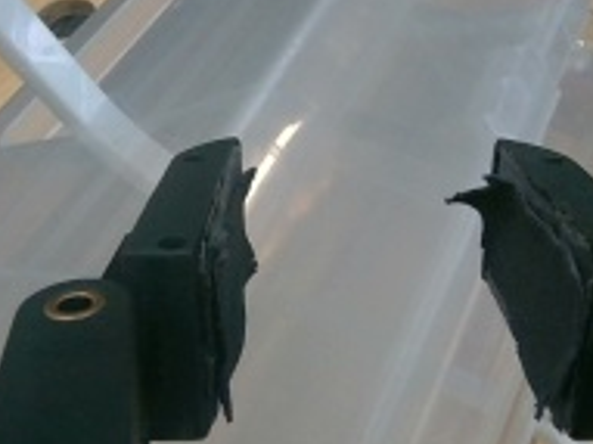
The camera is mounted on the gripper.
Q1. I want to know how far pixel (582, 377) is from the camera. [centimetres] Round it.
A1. 8

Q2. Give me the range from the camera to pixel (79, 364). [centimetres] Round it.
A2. 7

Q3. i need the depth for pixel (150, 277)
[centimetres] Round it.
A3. 8

